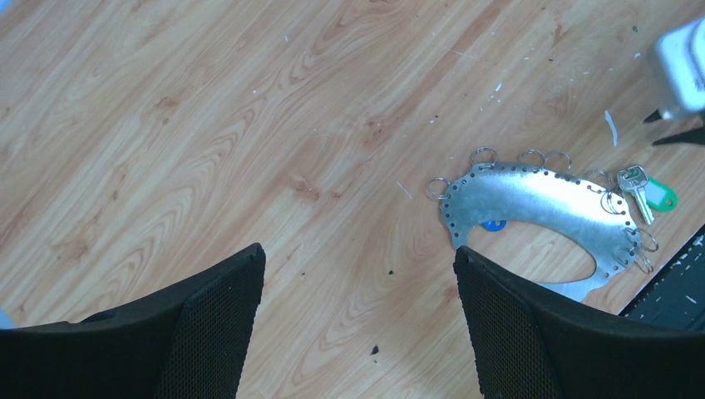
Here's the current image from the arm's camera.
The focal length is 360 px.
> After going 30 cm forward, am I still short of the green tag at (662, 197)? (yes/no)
no
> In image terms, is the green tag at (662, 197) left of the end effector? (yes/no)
no
